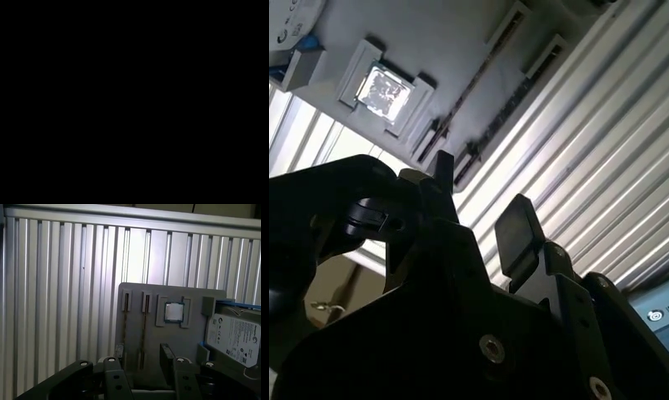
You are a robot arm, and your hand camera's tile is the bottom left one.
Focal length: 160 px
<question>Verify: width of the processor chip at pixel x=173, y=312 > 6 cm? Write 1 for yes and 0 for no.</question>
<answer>0</answer>
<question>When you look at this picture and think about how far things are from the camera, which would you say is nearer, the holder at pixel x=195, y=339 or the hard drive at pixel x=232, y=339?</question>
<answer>The hard drive.</answer>
